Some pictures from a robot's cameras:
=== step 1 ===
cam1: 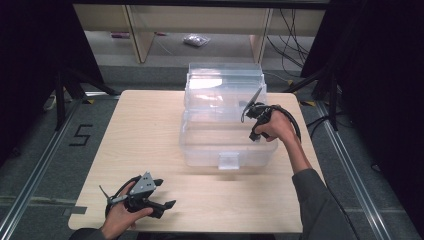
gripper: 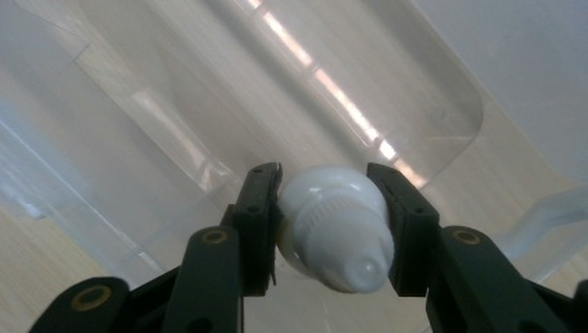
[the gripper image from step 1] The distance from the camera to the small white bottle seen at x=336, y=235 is seven centimetres.
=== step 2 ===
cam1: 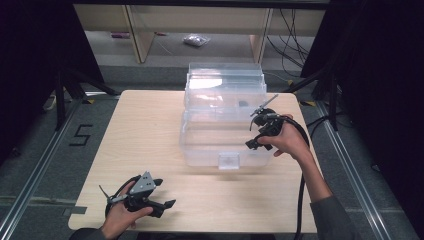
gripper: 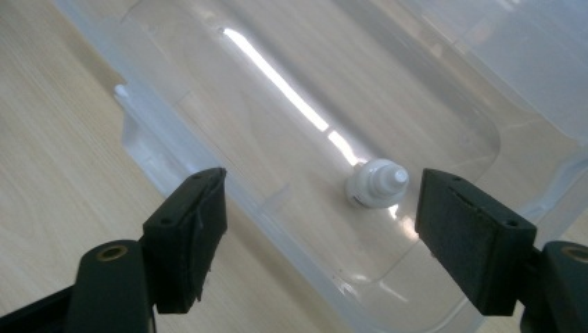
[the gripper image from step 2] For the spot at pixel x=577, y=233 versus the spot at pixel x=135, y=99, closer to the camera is the spot at pixel x=135, y=99.
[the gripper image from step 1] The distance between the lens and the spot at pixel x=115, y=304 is five centimetres.
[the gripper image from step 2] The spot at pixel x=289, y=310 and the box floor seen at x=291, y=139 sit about thirteen centimetres from each other.
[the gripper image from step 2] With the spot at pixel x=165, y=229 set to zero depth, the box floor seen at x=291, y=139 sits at eighteen centimetres.
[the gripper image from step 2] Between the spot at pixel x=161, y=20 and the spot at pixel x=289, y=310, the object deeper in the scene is the spot at pixel x=161, y=20.
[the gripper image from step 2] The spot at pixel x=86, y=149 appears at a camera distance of twenty-four centimetres.
